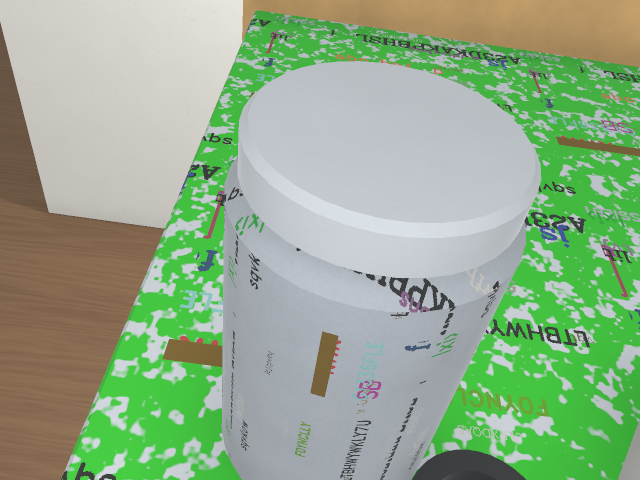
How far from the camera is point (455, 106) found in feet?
0.474

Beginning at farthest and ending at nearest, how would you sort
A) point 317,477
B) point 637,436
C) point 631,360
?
point 631,360
point 637,436
point 317,477

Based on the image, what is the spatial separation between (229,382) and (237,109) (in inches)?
9.63

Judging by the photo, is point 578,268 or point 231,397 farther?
point 578,268

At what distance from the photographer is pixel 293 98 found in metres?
0.138

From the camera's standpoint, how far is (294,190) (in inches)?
4.46

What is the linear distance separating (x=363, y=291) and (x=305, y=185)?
0.025 metres

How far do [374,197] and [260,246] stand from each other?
2.8cm

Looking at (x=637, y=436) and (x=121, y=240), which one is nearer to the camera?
(x=637, y=436)

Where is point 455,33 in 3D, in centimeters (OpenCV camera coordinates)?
(11.7, -17.8, 50.4)

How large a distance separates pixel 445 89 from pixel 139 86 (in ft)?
4.092

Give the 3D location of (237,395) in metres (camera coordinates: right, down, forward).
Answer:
(-0.024, 0.045, 0.170)

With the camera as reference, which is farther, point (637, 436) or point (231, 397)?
point (637, 436)

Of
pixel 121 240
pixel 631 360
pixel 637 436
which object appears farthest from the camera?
pixel 121 240

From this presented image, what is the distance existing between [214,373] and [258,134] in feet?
0.444

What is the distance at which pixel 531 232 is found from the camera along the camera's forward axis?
0.323 meters

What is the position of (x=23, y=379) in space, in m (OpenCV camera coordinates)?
(-0.606, 0.285, 1.194)

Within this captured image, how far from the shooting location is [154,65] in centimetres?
124.7

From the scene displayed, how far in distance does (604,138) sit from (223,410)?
342mm

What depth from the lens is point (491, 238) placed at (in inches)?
4.59

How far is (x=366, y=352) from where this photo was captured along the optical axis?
0.422 ft

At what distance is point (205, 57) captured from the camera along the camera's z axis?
1226 millimetres

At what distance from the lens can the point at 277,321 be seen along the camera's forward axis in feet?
0.435
